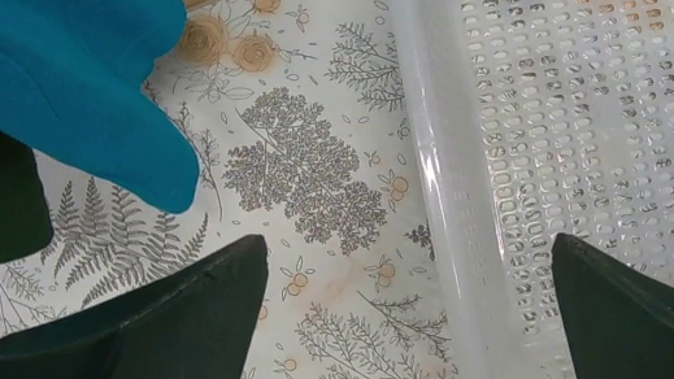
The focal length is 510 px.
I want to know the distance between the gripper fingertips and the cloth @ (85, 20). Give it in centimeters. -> ~20.4 centimeters
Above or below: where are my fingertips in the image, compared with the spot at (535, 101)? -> below
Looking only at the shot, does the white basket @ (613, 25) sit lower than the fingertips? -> no
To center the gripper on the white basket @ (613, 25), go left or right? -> right
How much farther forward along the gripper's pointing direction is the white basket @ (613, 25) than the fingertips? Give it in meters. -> ~0.234 meters
